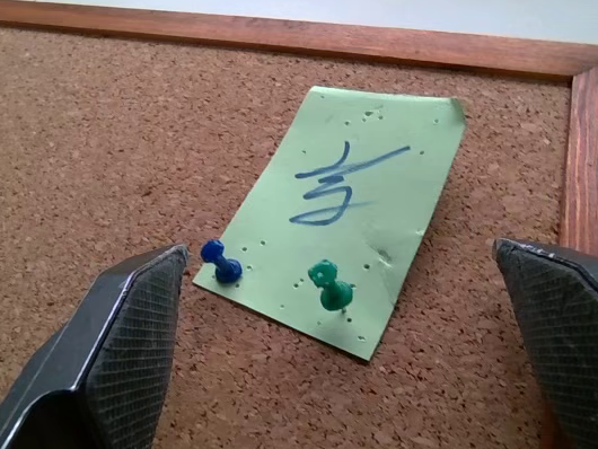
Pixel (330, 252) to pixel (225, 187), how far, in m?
about 0.040 meters
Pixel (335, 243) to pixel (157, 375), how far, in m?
about 0.058 meters
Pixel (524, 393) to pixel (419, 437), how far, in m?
about 0.024 meters
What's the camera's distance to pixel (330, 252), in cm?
about 11.7 centimeters
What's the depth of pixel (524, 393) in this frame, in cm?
about 9.3 centimeters
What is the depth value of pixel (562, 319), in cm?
about 7.6 centimeters
